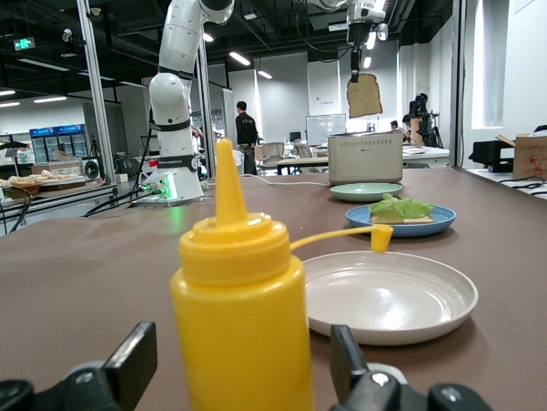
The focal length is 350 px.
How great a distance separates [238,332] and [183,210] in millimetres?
898

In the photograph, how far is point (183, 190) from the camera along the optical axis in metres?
1.145

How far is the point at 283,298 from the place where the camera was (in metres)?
0.110

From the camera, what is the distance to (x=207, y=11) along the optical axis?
3.480ft

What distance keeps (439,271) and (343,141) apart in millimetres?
858

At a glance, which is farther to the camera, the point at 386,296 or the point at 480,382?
the point at 386,296

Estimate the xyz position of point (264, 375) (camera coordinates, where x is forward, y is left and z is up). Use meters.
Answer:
(0.110, 0.003, -0.053)

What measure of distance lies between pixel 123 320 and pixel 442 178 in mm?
1212

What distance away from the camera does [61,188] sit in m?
2.015

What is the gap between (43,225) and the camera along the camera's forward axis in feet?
2.866

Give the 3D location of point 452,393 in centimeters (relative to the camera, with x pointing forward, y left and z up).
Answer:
(9.9, -5.1, -5.3)

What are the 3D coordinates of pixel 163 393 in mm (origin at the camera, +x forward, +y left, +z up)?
(261, 83, -141)

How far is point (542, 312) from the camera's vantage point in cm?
34.0

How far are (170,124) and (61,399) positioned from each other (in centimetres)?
108.2

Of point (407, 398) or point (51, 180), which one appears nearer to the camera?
point (407, 398)

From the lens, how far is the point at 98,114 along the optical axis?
1973 mm

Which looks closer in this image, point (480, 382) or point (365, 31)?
point (480, 382)

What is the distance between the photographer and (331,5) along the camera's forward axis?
0.807 meters

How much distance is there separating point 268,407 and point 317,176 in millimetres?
1469

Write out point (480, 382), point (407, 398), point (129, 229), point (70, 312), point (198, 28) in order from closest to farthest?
point (407, 398)
point (480, 382)
point (70, 312)
point (129, 229)
point (198, 28)

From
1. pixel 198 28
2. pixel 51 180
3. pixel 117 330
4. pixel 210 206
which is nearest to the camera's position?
pixel 117 330

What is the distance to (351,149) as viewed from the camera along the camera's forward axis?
1.208m

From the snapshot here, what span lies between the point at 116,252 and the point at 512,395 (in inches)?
23.08
